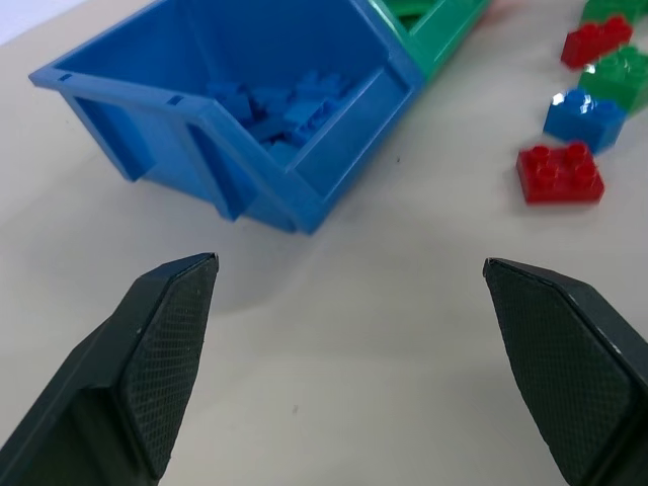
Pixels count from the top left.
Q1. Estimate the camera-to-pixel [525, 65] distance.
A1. Approx. 273 millimetres.

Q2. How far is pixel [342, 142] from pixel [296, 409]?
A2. Approx. 120 millimetres.

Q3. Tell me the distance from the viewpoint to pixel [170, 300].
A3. Approx. 73 millimetres.

